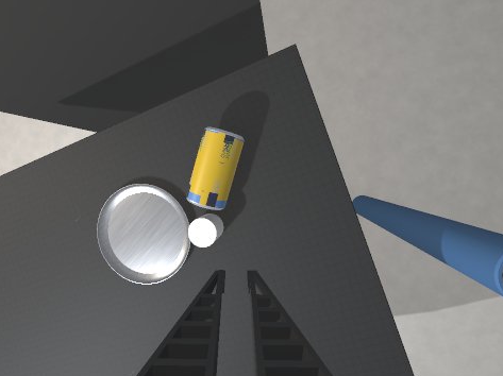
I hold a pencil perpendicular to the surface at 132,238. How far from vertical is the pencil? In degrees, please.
0
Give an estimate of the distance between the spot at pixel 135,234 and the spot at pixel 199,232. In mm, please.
149
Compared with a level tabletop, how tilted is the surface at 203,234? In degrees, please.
0
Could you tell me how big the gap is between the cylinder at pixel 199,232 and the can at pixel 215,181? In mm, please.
18
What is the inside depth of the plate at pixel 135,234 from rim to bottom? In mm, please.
10
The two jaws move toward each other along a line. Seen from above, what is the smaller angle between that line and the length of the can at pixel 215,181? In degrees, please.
74
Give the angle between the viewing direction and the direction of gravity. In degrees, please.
8
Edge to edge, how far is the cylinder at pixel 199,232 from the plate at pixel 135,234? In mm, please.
10
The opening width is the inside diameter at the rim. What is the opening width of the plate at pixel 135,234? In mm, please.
183
